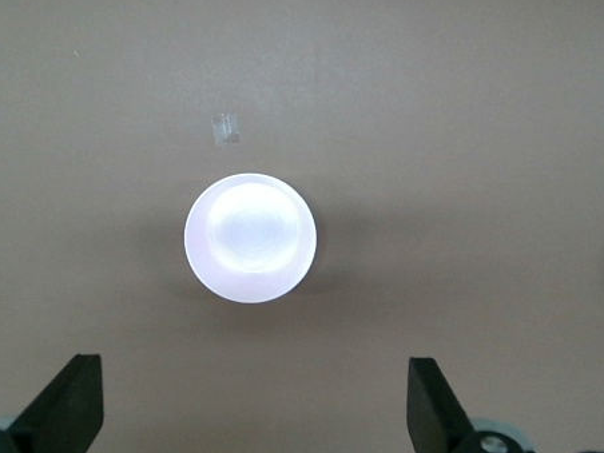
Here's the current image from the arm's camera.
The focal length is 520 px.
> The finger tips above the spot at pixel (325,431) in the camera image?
yes
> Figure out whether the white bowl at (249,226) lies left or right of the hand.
left
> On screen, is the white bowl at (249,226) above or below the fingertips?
above
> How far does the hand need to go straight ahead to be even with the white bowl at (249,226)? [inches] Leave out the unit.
13.7
